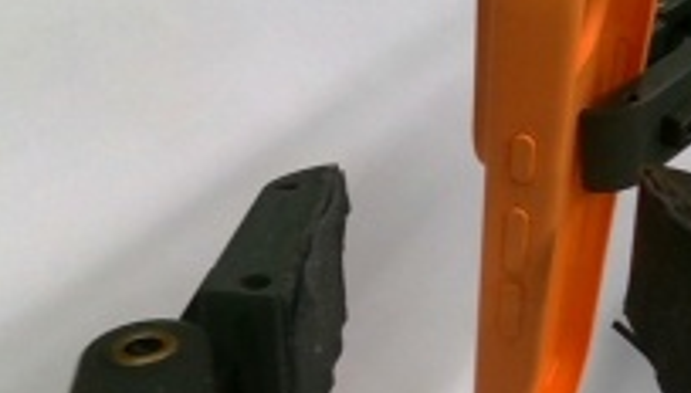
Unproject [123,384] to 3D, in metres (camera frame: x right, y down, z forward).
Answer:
(-0.020, 0.018, 0.071)

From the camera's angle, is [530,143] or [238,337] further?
[530,143]

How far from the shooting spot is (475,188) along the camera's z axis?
0.375m

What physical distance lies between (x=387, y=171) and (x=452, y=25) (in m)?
0.159

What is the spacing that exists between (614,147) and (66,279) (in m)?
0.195

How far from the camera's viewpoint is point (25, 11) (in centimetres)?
35.1

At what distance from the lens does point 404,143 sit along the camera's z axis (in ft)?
1.245

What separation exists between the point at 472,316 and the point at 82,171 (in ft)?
0.554

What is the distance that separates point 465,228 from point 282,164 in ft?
0.300

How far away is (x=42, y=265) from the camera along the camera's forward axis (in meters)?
0.269

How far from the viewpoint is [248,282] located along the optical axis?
8.3 centimetres

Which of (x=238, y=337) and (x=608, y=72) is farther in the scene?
(x=608, y=72)

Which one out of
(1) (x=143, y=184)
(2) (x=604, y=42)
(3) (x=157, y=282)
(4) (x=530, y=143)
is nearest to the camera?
(4) (x=530, y=143)

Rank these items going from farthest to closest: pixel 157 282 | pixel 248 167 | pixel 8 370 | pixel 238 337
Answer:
pixel 248 167
pixel 157 282
pixel 8 370
pixel 238 337

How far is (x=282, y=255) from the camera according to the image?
0.287 ft

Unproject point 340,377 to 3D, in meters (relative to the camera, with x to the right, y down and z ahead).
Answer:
(-0.001, 0.068, 0.275)

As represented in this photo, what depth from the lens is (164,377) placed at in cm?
7.2

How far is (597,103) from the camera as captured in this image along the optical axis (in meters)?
0.157

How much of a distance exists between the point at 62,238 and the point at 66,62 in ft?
0.317

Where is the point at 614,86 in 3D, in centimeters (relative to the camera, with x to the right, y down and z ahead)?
(6.0, -2.5, 15.9)

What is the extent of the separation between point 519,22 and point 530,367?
0.209ft

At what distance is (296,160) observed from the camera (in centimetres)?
34.4

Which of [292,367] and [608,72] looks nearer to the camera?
[292,367]
